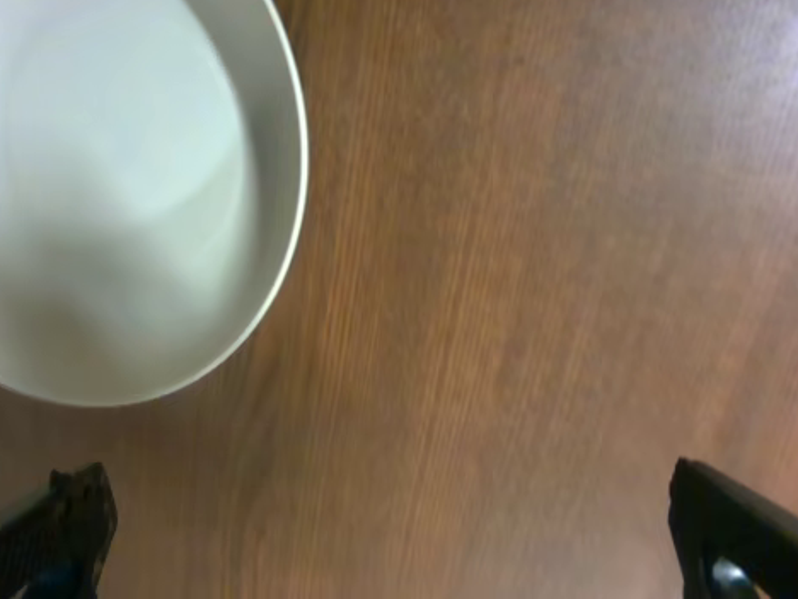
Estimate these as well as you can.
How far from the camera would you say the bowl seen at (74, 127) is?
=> 9.6 inches
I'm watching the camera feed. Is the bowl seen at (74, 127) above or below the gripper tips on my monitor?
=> above
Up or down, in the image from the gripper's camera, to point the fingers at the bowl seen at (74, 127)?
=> up
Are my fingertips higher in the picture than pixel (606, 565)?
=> yes
